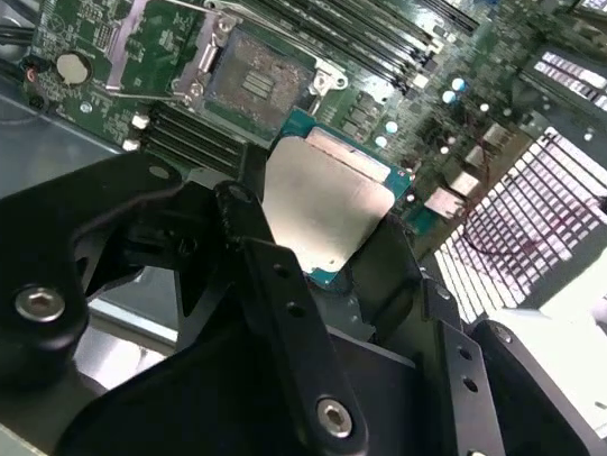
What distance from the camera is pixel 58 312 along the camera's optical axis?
0.062 m

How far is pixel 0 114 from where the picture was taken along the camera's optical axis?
0.281 metres

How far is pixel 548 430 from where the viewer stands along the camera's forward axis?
95 millimetres

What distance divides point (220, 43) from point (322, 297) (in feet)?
0.598

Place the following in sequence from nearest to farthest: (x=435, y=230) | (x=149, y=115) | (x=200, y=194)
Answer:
(x=200, y=194) < (x=149, y=115) < (x=435, y=230)

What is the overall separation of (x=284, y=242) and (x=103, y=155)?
21.0 cm

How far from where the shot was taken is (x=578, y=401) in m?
0.500

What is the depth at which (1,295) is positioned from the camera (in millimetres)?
59

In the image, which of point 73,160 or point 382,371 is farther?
point 73,160

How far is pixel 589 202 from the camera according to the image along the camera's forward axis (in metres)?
0.211

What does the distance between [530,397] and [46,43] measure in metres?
0.327

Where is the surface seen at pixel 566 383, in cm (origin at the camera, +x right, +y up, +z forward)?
(28.2, -16.7, 48.4)

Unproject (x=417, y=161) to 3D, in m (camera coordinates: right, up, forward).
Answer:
(0.083, 0.048, 0.324)

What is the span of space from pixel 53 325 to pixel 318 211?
3.91 inches

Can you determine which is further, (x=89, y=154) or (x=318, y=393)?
(x=89, y=154)

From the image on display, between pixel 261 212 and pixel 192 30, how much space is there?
0.714ft

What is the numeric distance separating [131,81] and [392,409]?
0.937 feet

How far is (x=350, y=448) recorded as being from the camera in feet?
0.199

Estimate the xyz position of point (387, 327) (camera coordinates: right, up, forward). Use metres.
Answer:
(0.024, -0.028, 0.128)

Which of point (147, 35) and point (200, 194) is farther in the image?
point (147, 35)

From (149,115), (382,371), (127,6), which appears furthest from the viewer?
(149,115)

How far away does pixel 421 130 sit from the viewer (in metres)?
0.312

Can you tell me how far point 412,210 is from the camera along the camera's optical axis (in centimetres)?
34.6
